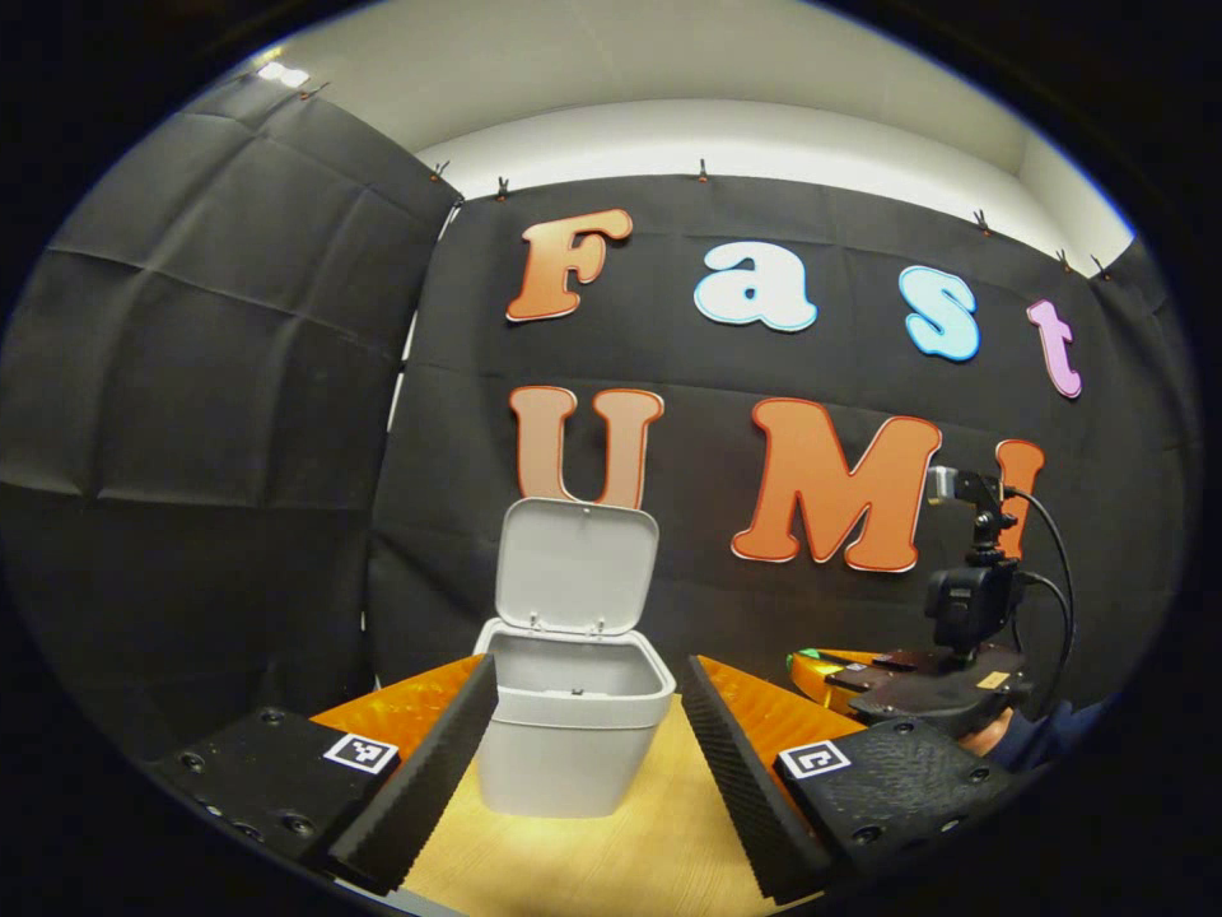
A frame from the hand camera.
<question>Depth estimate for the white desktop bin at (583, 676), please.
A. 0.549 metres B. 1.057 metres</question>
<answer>A. 0.549 metres</answer>
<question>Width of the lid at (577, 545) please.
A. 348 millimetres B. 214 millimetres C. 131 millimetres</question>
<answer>B. 214 millimetres</answer>
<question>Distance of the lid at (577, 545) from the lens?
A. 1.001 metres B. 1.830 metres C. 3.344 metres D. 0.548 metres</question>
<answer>D. 0.548 metres</answer>
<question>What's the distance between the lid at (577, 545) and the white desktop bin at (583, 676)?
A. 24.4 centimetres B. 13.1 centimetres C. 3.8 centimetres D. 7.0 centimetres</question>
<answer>A. 24.4 centimetres</answer>
